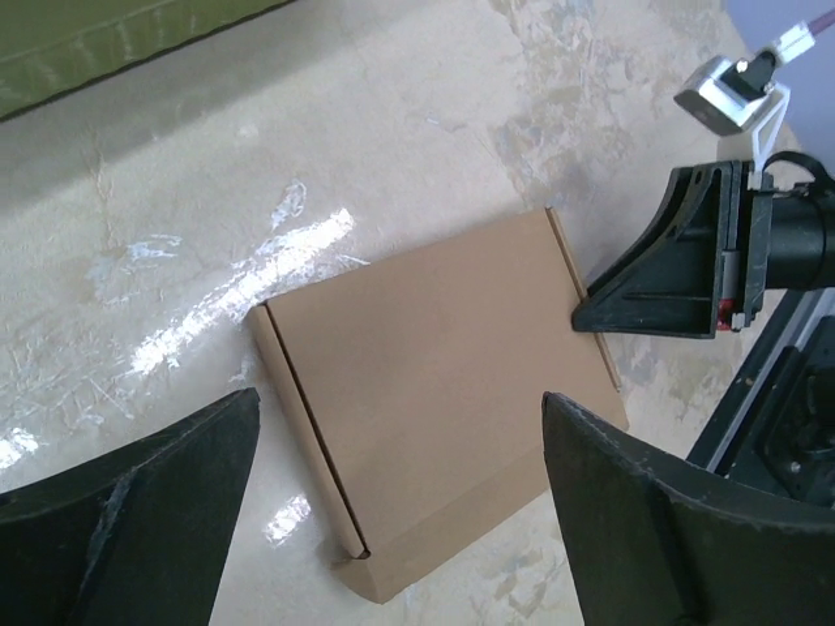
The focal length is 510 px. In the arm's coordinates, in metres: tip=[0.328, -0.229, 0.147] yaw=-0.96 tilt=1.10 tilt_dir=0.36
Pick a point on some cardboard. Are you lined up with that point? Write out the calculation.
Cardboard: pixel (412, 364)
Where the gripper would land if lowered vertically: (310, 408)
Error right in the picture ≈ 0.053 m
Error up in the picture ≈ 0.024 m
Picture right, in the arm's axes = (cos(yaw), sin(yaw)) = (cos(-0.96), sin(-0.96)) = (0.574, -0.819)
Picture up, in the arm's axes = (-sin(yaw), cos(yaw)) = (0.819, 0.574)
Move = error right × picture right + error up × picture up = 0.053 × (0.574, -0.819) + 0.024 × (0.819, 0.574) = (0.050, -0.030) m
Target = tip + move = (0.328, -0.229) + (0.050, -0.030) = (0.378, -0.259) m
Length of the move = √(0.050² + (-0.030)²) = 0.058 m
Lined up (within 0.02 m)? 0.058 ≥ 0.02, so no
